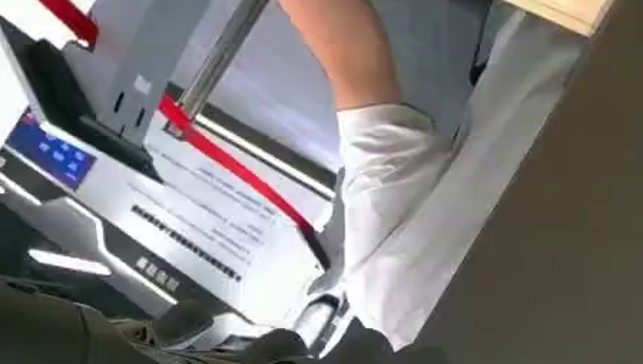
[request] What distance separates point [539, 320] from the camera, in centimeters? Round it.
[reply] Approximately 18 centimeters.
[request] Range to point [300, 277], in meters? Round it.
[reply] About 7.42 meters.
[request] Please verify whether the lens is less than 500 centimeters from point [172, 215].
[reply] No.
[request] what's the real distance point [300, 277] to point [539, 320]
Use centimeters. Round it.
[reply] Best guess: 733 centimeters.
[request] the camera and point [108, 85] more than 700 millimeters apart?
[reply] Yes.
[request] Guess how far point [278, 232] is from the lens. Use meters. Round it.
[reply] Roughly 7.54 meters from the viewpoint.
